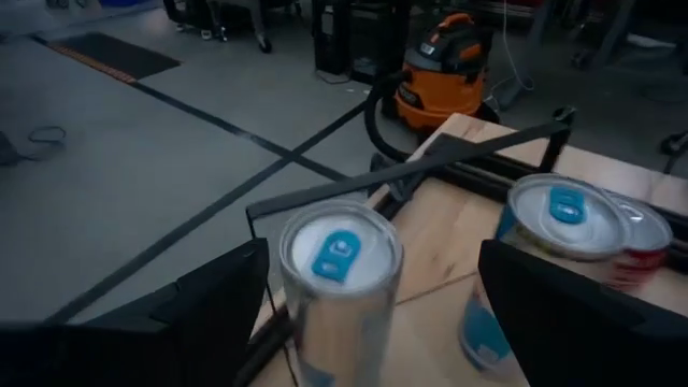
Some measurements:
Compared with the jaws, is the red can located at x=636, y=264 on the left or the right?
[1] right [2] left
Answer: [1] right
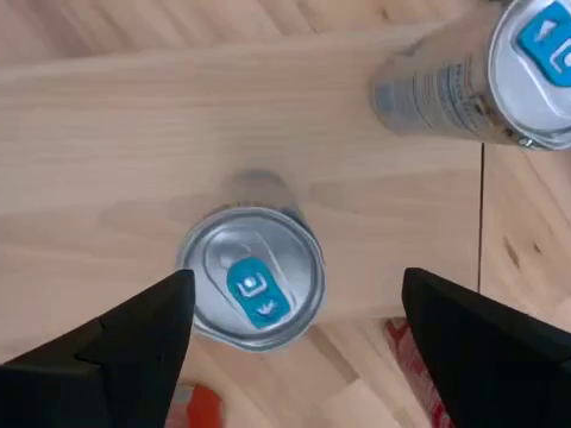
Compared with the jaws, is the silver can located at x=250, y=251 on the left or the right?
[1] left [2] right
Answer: [1] left
